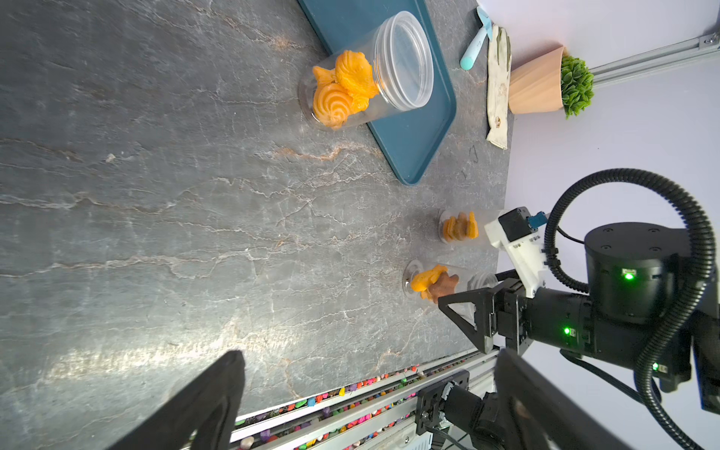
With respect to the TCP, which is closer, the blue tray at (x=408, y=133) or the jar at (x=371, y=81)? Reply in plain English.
Between the blue tray at (x=408, y=133) and the jar at (x=371, y=81), the closer to the fingers is the jar.

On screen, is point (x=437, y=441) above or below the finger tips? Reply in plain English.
In the image, point (x=437, y=441) is below the finger tips.

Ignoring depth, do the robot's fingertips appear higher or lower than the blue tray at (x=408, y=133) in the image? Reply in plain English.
The robot's fingertips are lower in the image.

